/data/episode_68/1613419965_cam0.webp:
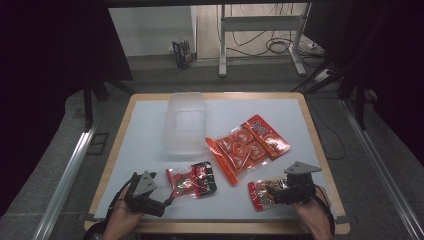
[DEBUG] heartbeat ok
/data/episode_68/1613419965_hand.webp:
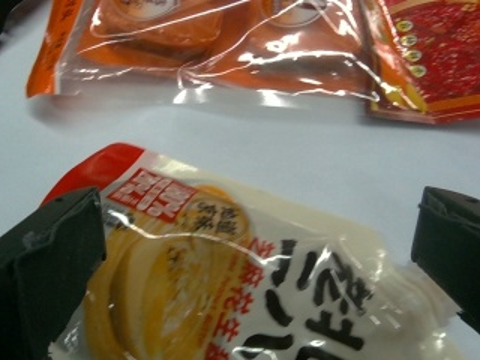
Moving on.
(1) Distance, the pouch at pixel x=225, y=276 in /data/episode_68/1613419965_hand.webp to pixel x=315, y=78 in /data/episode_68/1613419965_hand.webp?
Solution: approx. 11.9cm
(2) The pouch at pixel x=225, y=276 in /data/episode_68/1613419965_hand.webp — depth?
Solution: approx. 11.3cm
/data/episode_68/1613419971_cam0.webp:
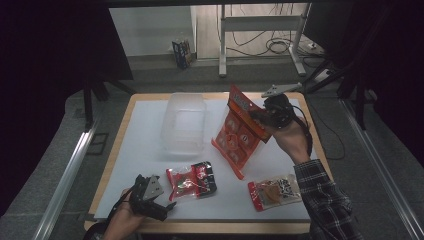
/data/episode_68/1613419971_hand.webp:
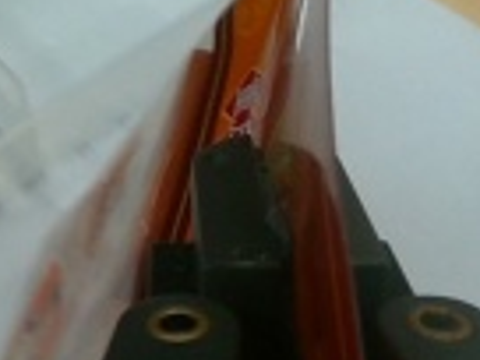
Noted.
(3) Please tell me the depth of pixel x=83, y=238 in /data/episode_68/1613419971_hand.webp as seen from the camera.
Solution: approx. 32.9cm
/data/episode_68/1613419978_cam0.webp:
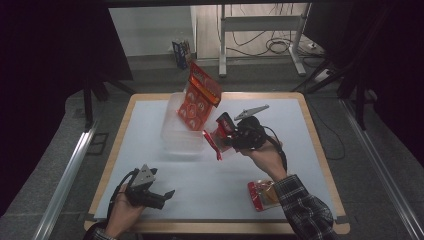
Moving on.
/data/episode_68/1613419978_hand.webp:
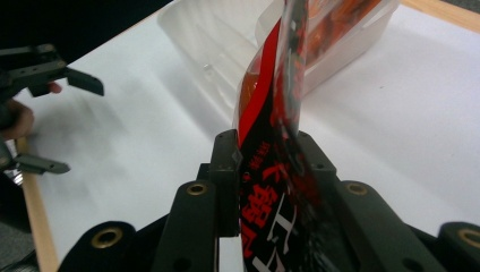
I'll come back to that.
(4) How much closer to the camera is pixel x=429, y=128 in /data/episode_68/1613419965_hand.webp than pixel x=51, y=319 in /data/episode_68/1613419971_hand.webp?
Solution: 14.0cm
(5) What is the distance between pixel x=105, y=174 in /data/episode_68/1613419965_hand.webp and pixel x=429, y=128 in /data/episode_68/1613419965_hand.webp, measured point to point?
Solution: approx. 15.9cm
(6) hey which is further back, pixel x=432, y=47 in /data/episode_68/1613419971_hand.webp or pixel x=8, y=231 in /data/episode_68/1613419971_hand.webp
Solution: pixel x=432, y=47 in /data/episode_68/1613419971_hand.webp
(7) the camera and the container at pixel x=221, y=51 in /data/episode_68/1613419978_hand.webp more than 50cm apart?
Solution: no
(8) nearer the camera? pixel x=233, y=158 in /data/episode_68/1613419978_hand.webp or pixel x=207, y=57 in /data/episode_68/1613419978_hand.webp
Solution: pixel x=233, y=158 in /data/episode_68/1613419978_hand.webp
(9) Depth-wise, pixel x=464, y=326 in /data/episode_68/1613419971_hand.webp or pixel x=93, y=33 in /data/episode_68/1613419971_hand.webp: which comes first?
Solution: pixel x=464, y=326 in /data/episode_68/1613419971_hand.webp
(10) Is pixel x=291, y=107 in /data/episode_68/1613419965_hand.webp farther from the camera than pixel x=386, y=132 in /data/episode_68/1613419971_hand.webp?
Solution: no
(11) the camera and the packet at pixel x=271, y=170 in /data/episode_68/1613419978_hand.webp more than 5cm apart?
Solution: yes
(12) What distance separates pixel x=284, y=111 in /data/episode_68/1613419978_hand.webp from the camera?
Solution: approx. 8.8cm
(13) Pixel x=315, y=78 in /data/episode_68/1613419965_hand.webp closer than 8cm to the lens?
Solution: no
